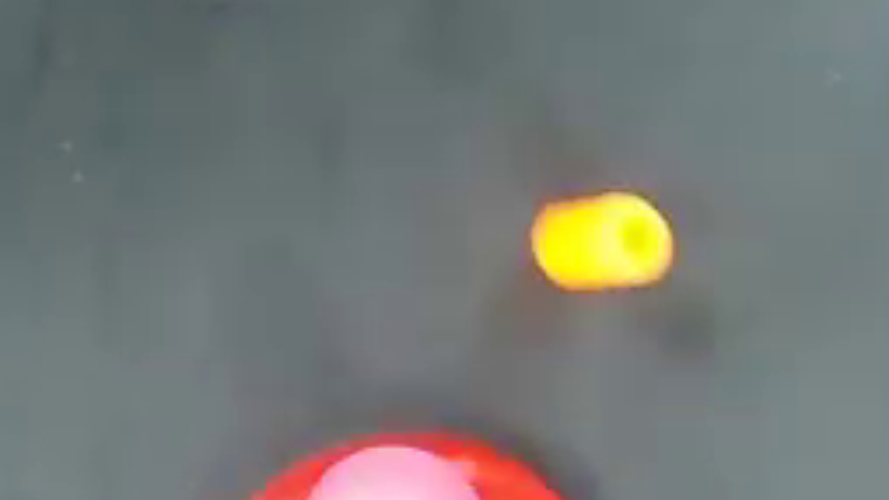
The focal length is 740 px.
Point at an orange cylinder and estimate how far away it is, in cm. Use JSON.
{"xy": [600, 243], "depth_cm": 25.1}
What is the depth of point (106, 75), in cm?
25.6
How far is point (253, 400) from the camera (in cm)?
27.4
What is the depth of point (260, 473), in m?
0.276
